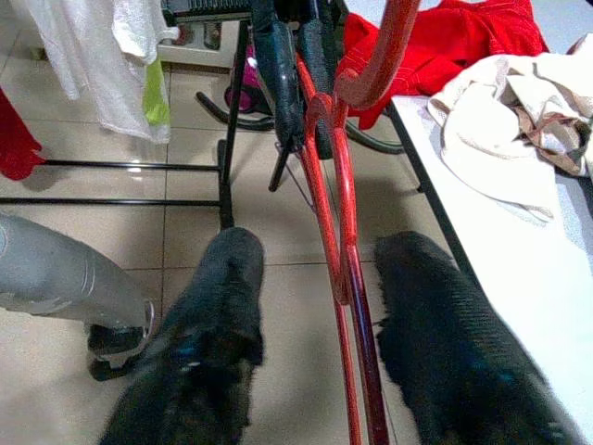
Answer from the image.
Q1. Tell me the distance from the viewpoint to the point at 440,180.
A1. 15.7 inches

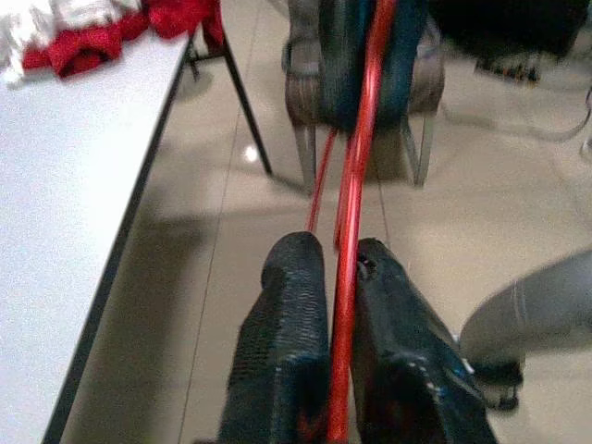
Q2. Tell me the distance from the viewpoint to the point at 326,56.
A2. 4.2 inches

